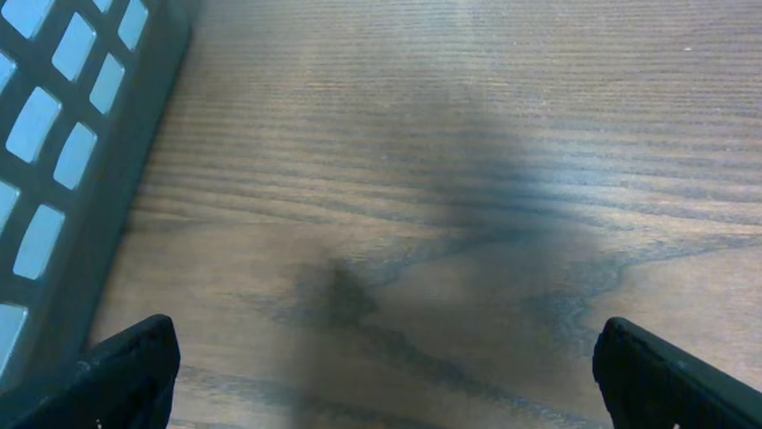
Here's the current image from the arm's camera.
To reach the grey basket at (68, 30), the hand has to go left.
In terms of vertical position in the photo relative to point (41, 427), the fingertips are further up.
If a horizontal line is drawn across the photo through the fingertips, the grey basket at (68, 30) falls above it.
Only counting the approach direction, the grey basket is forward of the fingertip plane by 10 cm.
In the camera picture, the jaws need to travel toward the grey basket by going up.
